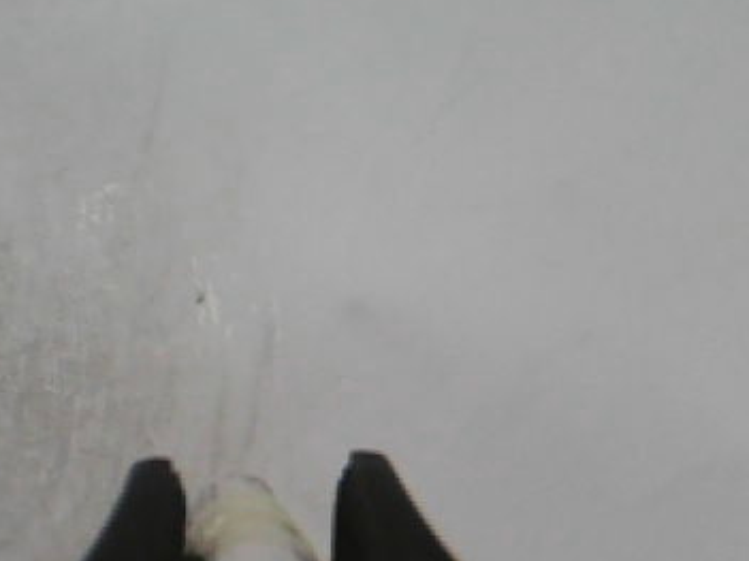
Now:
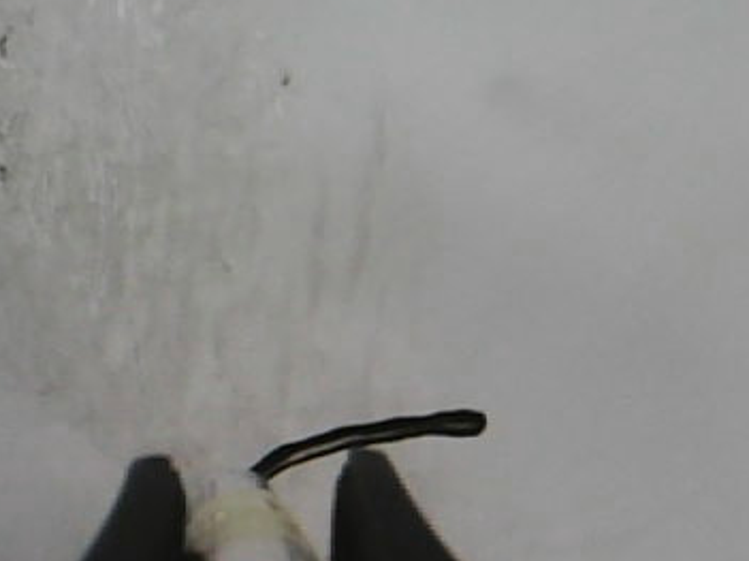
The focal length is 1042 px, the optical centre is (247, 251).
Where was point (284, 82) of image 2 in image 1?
[199, 300]
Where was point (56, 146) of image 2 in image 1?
[21, 346]
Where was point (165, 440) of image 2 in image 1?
out of view
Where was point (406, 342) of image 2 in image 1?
[284, 501]
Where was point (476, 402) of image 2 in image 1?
hidden
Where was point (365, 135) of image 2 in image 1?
[258, 341]
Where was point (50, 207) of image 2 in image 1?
[13, 395]
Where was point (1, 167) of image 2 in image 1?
out of view
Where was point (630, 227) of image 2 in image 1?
[445, 412]
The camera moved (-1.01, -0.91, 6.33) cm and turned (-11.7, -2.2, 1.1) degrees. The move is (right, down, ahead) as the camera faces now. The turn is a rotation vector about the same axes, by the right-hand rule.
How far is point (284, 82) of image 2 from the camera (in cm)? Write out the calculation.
Match in image 1: (199, 300)
Lens distortion: small
Corrected for the turn = (199, 300) rotated by (11.7, 2.2, -1.1) degrees = (238, 86)
Shift in x = 238 - 284 = -46 px
Pixels from centre = 238 - 247 = -9 px
Depth = (focal length * move right - pixels from centre * move ahead) / shift = (1042 * (-1.01) - (-9) * 6.33) / (-46) = (-1052.42 - (-56.97)) / (-46) = -995.45 / (-46) = 21.6 cm
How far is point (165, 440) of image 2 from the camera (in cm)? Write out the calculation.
Match in image 1: out of view, so can't triangulate
Depth: about 20.7 cm
